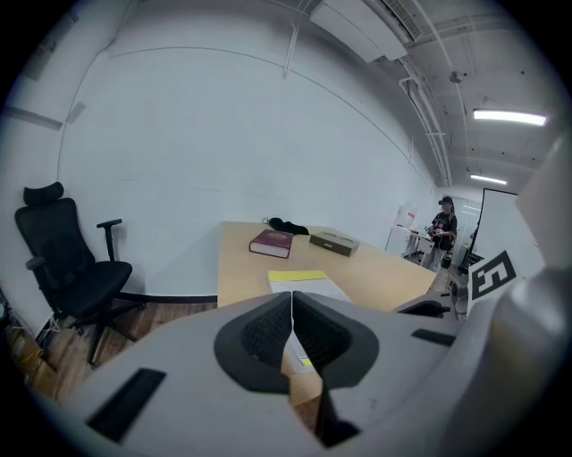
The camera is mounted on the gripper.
> I'm trying to figure out if the spot at 189,186 or the spot at 355,227 is closer to the camera. Which?
A: the spot at 355,227
B: the spot at 189,186
B
> the spot at 273,142 further than 2000mm from cam
A: No
B: Yes
A
> Is the spot at 322,105 more in the foreground than the spot at 385,141?
A: No
B: Yes
B
